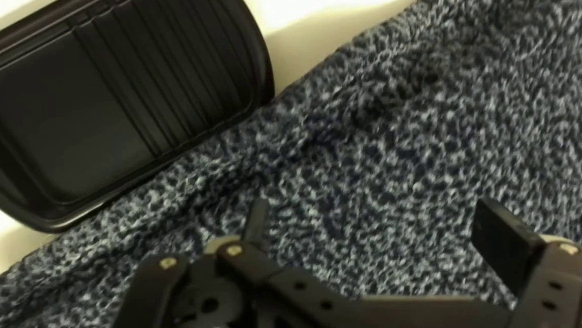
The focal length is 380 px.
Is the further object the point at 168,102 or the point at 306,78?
the point at 168,102

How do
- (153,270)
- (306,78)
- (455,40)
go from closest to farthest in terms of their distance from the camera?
(153,270) < (306,78) < (455,40)

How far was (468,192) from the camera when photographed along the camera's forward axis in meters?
0.301

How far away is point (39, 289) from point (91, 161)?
122 millimetres

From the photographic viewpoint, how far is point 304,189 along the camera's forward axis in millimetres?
287

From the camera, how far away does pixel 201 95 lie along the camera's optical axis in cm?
31.9

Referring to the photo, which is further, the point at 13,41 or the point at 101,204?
the point at 101,204

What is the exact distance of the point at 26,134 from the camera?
312mm

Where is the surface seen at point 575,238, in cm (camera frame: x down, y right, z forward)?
(7.3, 28.0, 36.9)

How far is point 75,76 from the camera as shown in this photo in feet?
0.996

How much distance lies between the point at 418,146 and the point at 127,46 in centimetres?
23.9

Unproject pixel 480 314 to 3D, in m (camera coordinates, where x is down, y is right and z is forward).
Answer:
(0.036, 0.045, 0.090)

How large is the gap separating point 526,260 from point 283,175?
183 mm

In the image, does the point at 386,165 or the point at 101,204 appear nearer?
the point at 386,165

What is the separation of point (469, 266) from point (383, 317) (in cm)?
30.0

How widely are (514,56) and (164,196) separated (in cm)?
30.3

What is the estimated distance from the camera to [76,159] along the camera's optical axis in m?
0.323

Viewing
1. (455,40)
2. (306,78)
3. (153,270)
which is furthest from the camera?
(455,40)

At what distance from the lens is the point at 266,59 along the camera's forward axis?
0.308m

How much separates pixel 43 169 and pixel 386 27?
1.007 ft

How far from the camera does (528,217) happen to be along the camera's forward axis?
1.075 ft

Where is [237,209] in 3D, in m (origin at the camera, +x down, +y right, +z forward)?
(0.035, -0.042, 0.295)

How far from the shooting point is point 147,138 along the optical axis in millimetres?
325
